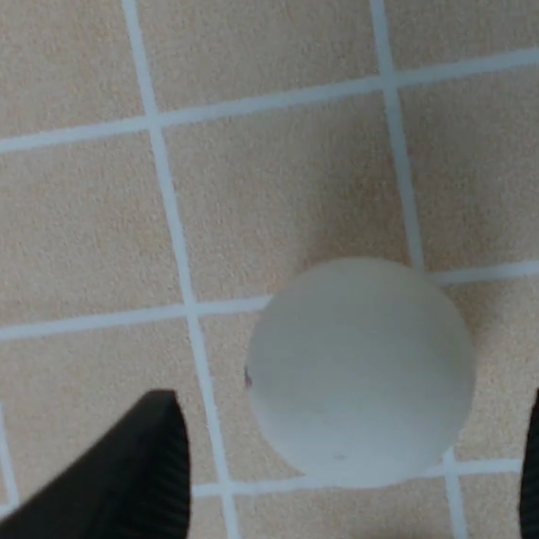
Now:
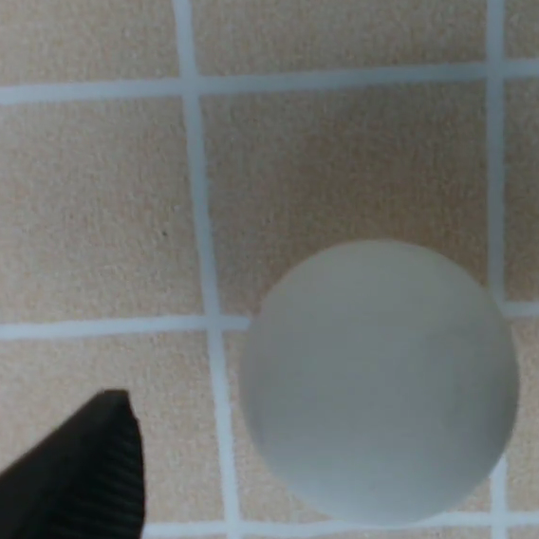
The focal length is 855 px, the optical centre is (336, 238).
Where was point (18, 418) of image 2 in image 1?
out of view
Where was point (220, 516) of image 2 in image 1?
out of view
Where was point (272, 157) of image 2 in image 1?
out of view
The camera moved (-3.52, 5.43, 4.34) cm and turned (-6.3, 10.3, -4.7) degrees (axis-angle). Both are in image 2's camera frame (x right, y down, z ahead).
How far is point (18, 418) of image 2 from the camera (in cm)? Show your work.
In image 1: out of view, so can't triangulate
Estimated depth ≈ 14.9 cm
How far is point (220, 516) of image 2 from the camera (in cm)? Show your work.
In image 1: out of view, so can't triangulate
Estimated depth ≈ 15.3 cm
